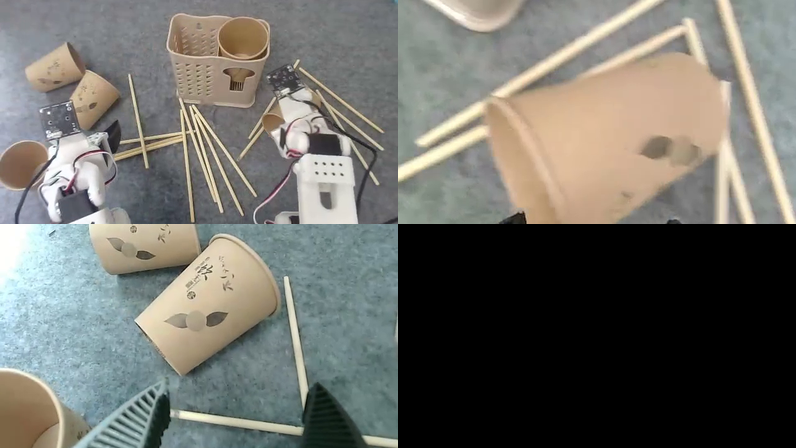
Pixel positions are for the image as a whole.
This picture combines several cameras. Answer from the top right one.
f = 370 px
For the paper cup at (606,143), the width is 57 millimetres.
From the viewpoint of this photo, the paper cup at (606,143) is 130 millimetres away.
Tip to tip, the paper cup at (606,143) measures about 99 millimetres.
